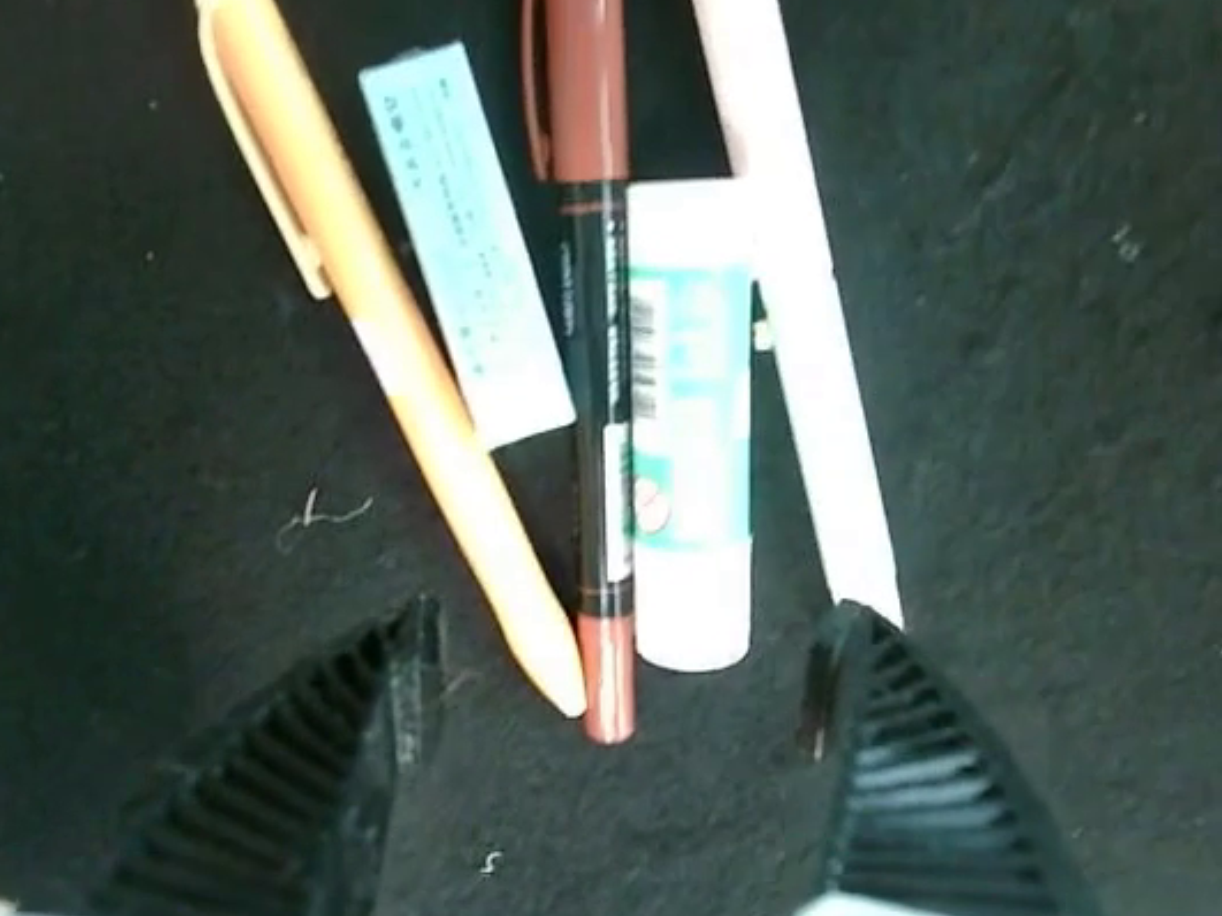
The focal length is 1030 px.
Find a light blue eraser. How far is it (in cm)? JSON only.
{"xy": [466, 240], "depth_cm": 17.5}
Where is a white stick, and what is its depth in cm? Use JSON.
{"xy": [795, 265], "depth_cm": 18.3}
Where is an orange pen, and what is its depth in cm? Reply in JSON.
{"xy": [369, 284], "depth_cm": 16.8}
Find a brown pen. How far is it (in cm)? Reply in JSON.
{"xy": [583, 265], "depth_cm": 17.3}
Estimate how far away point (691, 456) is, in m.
0.18
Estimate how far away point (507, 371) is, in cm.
17.9
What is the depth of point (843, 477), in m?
0.20
